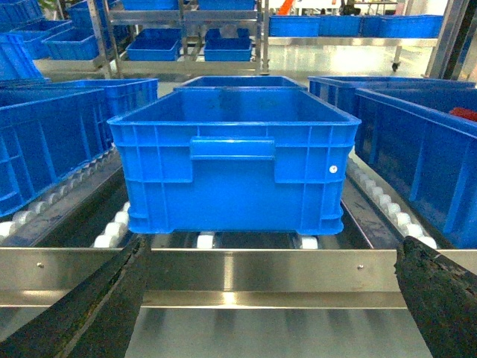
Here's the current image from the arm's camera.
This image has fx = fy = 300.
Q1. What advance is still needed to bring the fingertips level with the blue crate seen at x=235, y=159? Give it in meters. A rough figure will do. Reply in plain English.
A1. The approach depth from the fingertips to the blue crate seen at x=235, y=159 is about 0.27 meters.

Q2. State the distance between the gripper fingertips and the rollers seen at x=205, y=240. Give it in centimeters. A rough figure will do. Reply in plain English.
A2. The distance from the fingertips to the rollers seen at x=205, y=240 is 34 centimeters.

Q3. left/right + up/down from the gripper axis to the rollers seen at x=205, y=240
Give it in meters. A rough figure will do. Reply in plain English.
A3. The in-plane displacement from the gripper axis to the rollers seen at x=205, y=240 amounts to 0.07 meters left and 0.21 meters down.

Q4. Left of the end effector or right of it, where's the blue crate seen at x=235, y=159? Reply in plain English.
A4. To center on the blue crate seen at x=235, y=159, the arm must translate left.

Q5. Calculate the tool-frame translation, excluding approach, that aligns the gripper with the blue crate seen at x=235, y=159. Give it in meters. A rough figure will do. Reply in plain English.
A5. The alignment correction needed for the blue crate seen at x=235, y=159 in the gripper's frame is 0.02 meters left and 0.09 meters down.

